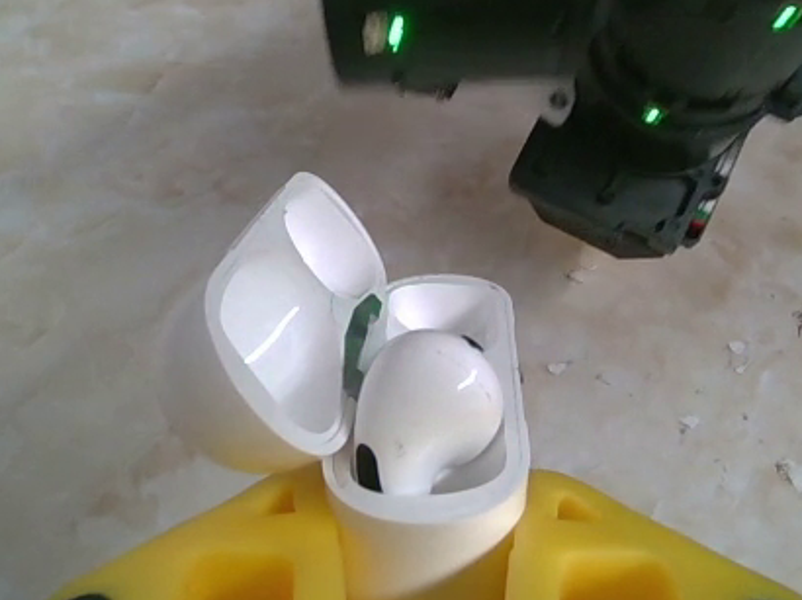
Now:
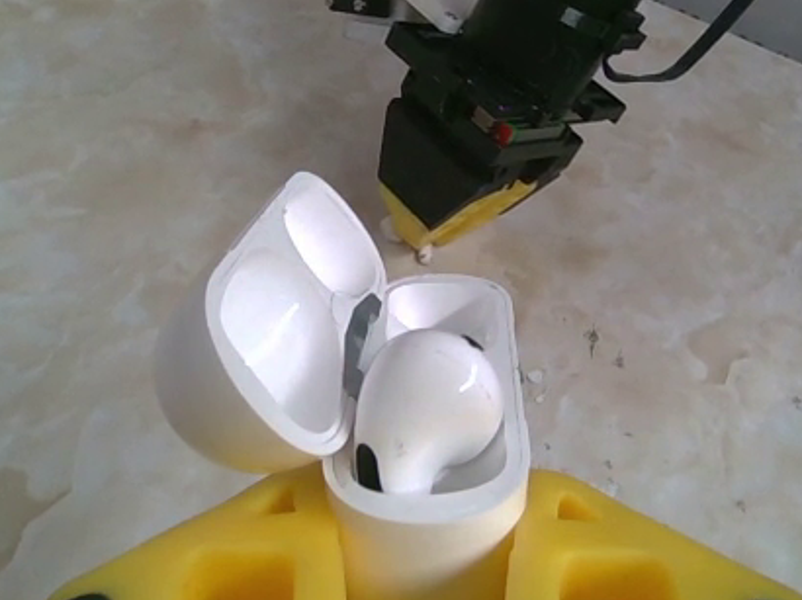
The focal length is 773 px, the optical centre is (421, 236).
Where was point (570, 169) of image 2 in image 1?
[790, 148]
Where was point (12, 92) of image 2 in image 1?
[259, 35]
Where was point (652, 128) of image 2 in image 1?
out of view
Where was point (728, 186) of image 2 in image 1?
out of view
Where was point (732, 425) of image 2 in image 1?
out of view
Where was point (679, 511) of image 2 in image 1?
out of view
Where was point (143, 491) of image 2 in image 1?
hidden
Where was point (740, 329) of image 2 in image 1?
out of view
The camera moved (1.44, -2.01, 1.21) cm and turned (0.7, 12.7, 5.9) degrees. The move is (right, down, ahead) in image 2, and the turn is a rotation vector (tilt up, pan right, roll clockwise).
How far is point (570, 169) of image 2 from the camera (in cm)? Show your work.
Match in image 1: (790, 148)
Lens distortion: small
Without the rotation = (790, 148) rotated by (-0.7, -12.7, -5.9) degrees = (587, 137)
Disparity in y = 137 − 169 = -32 px
Pixels from centre = 137 − 236 = -99 px
Depth = (focal length × move down − pixels from centre × move ahead) ÷ disparity = (773 × (-2.01) − (-99) × 1.21) ÷ (-32) = (-1553.73 − (-119.79)) ÷ (-32) = -1433.94 ÷ (-32) = 44.8 cm
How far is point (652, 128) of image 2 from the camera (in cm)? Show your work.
Match in image 1: out of view, so can't triangulate
Estimated depth ≈ 49.9 cm
